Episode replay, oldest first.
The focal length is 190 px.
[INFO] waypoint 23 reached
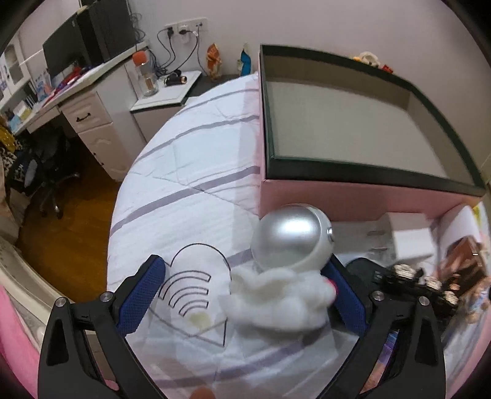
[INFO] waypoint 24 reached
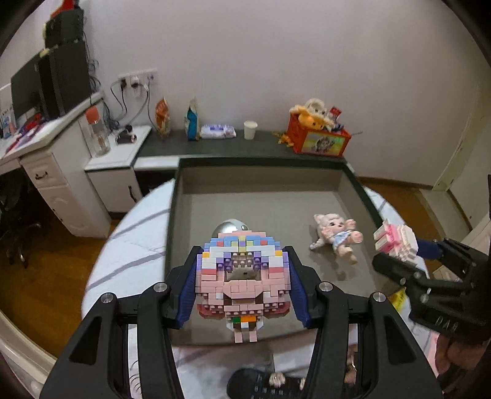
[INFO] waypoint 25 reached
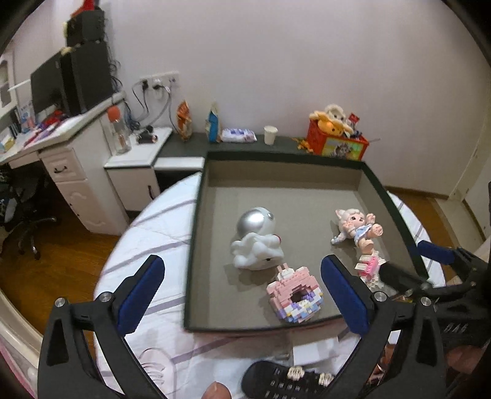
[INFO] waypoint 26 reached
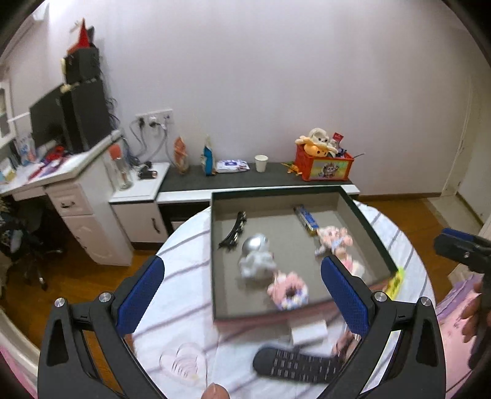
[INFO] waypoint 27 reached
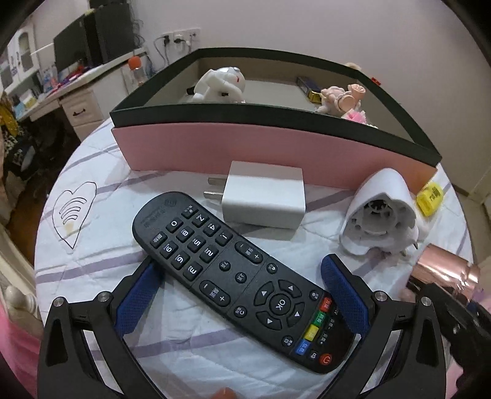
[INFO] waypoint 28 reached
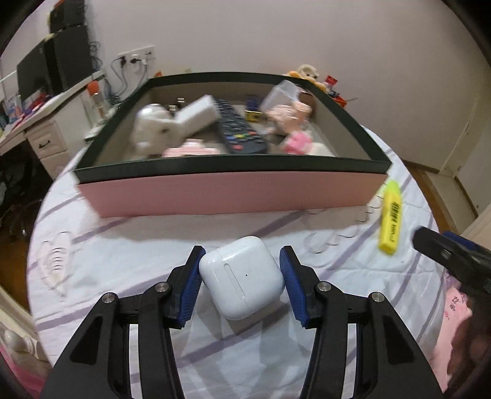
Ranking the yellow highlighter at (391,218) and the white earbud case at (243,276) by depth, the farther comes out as the yellow highlighter.
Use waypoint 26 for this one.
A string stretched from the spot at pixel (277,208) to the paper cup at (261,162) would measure 0.752 meters.
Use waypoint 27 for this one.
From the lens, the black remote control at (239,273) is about 0.090 meters away.
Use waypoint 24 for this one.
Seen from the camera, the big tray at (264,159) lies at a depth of 0.275 meters.
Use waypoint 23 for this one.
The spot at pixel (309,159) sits 0.081 meters from the camera.
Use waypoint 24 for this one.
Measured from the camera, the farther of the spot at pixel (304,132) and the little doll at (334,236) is the spot at pixel (304,132).
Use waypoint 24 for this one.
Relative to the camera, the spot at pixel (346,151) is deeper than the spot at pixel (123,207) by 0.302 meters.
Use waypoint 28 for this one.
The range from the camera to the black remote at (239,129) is 0.208 meters.
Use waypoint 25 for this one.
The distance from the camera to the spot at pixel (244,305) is 0.175 meters.
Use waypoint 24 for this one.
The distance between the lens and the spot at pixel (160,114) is 0.844 meters.
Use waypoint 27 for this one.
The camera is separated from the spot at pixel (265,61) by 0.241 meters.
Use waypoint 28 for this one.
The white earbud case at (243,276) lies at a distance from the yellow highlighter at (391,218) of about 0.166 meters.
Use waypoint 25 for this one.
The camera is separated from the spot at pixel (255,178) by 0.295 meters.
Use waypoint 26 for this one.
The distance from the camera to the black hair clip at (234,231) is 0.332 meters.
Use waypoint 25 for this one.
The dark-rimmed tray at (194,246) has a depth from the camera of 0.175 meters.
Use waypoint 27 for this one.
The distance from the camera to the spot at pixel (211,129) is 0.110 meters.
